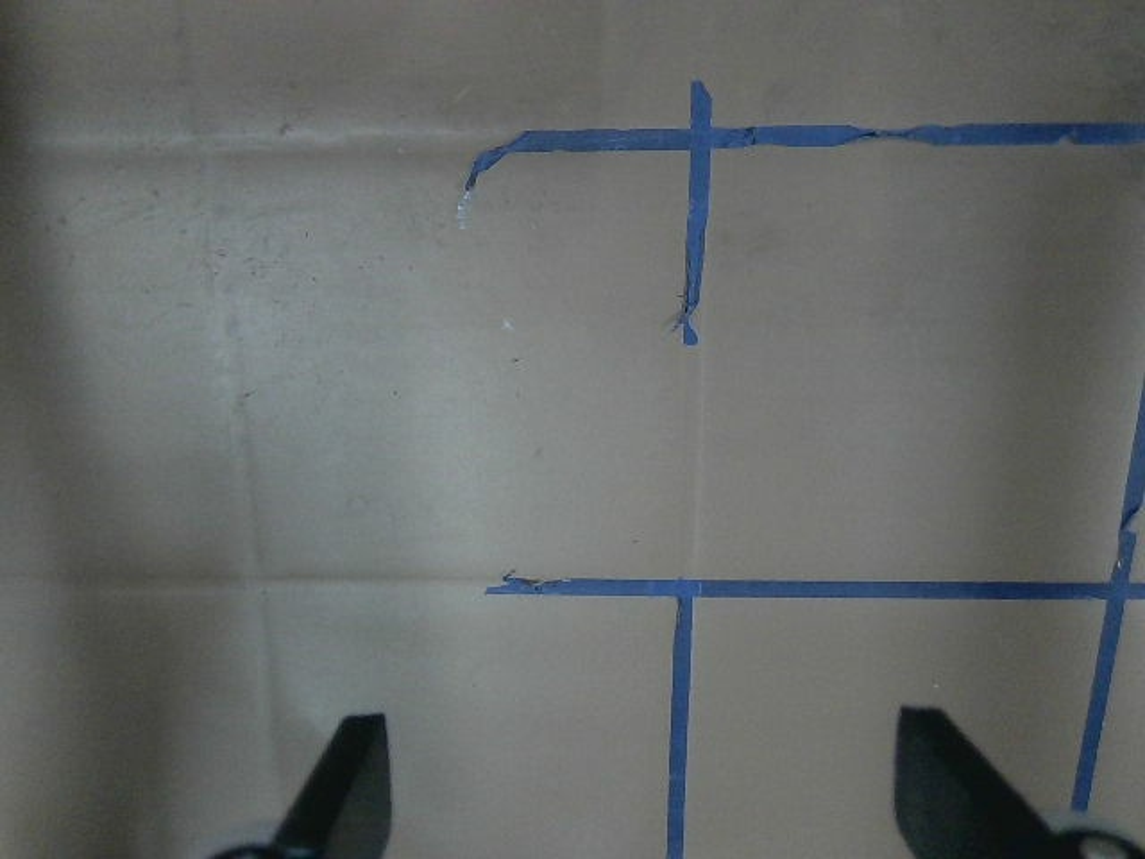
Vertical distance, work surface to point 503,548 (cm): 0.0
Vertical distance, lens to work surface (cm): 43.5
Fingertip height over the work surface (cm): 29.5
